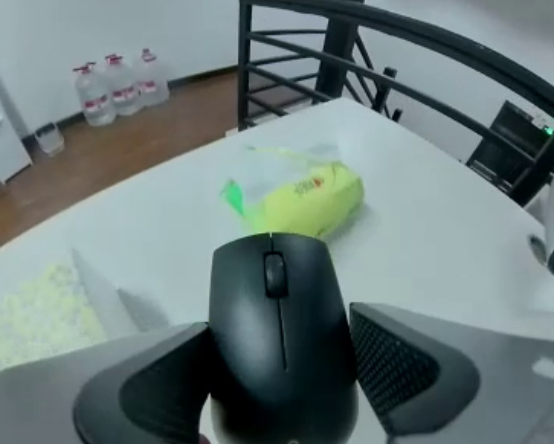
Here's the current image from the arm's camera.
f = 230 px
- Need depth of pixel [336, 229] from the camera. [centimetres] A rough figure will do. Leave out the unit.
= 27
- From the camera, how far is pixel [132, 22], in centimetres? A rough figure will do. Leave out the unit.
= 133
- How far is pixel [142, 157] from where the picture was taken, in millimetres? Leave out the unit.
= 1416
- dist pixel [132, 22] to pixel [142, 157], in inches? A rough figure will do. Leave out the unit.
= 50
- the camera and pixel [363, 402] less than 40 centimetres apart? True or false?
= true
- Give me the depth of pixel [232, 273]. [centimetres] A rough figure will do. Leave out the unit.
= 11
